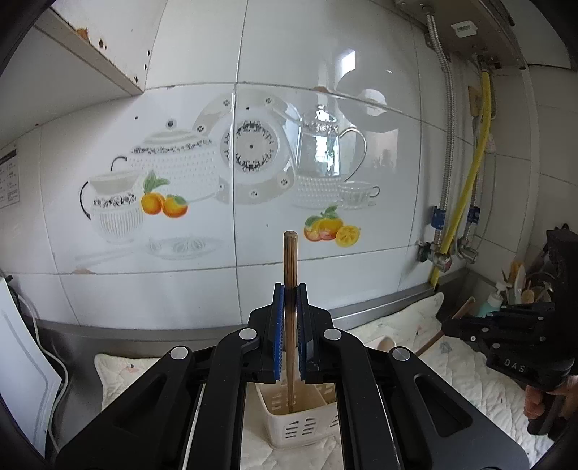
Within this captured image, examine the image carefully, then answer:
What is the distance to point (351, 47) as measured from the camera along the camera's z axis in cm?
25.2

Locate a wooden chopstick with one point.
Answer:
(290, 260)

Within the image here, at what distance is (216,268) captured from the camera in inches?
11.82

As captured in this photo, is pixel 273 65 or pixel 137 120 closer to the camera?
pixel 137 120

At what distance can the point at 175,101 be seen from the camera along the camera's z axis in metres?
0.213

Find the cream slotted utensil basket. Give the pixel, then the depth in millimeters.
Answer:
(299, 423), 183 millimeters

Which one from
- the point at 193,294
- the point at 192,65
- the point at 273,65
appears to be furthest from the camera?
the point at 193,294

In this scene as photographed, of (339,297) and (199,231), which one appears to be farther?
(339,297)

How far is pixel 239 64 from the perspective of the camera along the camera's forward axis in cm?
22.1

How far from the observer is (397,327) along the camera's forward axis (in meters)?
0.424

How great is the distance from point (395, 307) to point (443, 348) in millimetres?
181

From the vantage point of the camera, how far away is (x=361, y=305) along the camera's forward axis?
0.405 metres

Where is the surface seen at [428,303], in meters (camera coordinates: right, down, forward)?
(0.328, 0.168, 0.443)

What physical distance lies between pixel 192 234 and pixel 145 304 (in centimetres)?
14.6

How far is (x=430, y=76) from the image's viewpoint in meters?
0.307

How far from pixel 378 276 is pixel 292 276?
1.103 ft

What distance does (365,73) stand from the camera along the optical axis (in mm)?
272

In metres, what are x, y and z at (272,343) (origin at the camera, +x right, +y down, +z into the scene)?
(-0.007, 0.038, 0.071)

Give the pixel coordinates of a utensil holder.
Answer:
(523, 285)

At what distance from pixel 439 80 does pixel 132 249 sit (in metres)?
0.652
